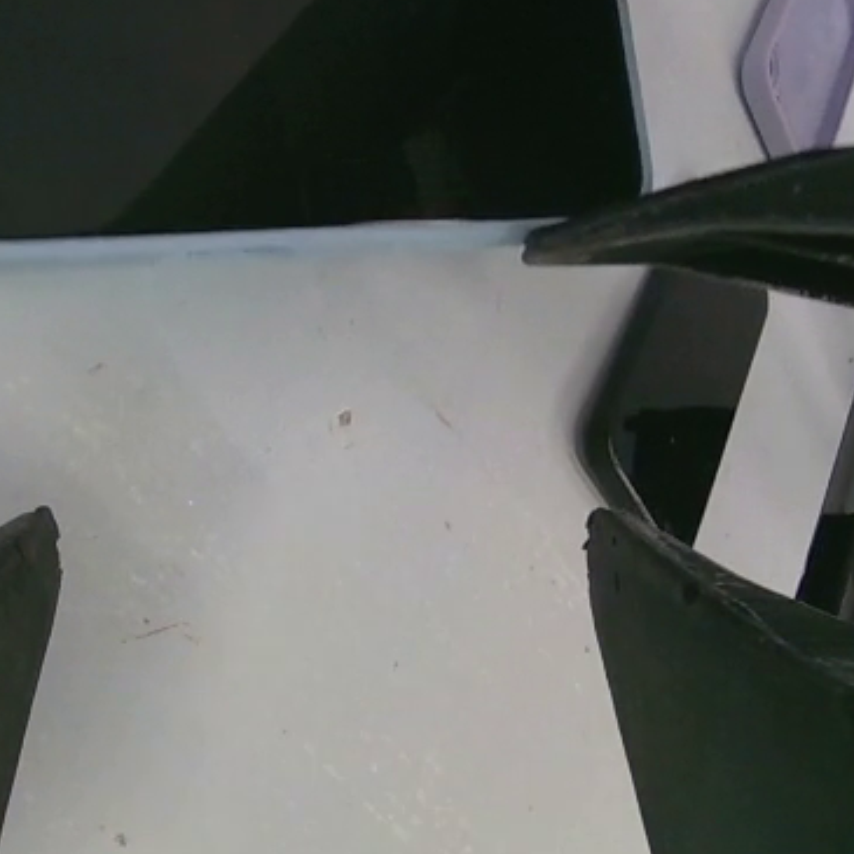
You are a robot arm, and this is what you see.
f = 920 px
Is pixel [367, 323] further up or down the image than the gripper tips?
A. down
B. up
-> B.
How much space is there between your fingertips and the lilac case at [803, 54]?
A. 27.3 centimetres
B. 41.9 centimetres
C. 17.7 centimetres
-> B.
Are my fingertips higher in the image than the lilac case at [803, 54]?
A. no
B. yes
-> A.
